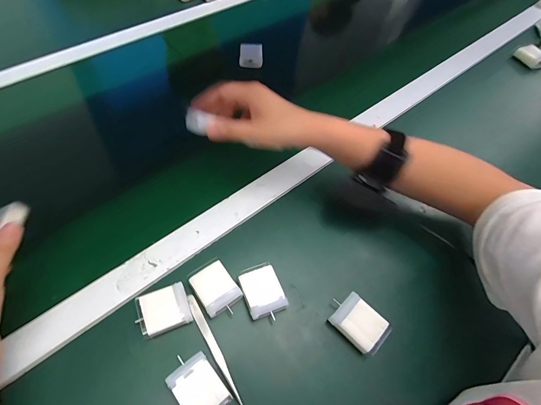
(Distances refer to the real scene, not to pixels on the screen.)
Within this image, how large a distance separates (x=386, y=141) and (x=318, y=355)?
23.7 centimetres

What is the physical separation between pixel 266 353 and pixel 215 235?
0.471 feet

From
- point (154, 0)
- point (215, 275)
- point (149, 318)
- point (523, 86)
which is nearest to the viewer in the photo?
point (149, 318)

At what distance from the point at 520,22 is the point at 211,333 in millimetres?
1038

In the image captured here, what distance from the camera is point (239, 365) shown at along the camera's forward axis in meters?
0.313

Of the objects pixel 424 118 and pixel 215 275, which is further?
pixel 424 118

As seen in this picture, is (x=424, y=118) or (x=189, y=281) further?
(x=424, y=118)

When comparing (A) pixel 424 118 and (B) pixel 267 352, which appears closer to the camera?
(B) pixel 267 352

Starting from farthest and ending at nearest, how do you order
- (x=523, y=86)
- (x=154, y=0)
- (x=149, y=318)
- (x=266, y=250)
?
(x=154, y=0), (x=523, y=86), (x=266, y=250), (x=149, y=318)

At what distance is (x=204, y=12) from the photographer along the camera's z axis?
0.702 m

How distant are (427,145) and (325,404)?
285mm

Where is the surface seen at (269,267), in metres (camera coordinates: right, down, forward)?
(-0.002, 0.074, 0.353)

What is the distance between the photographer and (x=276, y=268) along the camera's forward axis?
0.371 meters

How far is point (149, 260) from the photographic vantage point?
0.351m

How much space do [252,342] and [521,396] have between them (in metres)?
0.212

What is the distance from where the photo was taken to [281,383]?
31.4cm

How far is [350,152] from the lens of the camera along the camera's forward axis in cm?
35.9

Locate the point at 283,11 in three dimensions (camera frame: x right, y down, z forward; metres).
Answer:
(0.070, -1.134, 1.866)

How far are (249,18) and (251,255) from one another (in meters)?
1.997

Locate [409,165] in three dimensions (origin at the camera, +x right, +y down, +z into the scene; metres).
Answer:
(0.146, -0.039, 0.353)

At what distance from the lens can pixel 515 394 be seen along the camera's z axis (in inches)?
9.44

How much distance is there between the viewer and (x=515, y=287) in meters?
0.286

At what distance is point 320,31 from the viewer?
1924mm
